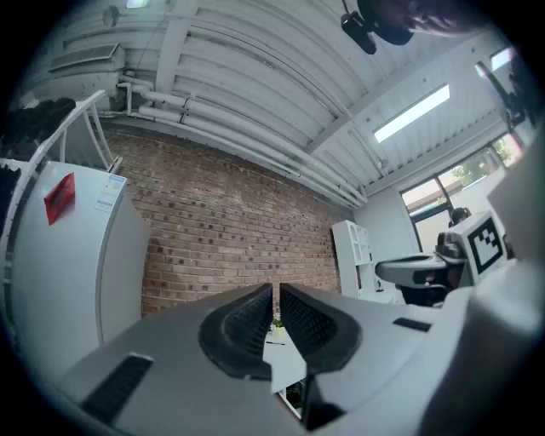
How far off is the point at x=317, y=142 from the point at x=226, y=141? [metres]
roughly 1.1 meters
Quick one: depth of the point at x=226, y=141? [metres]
It's roughly 1.2 meters from the lens.
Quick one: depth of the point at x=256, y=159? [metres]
Maybe 1.6 meters.
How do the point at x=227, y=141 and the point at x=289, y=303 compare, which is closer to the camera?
That would be the point at x=289, y=303.
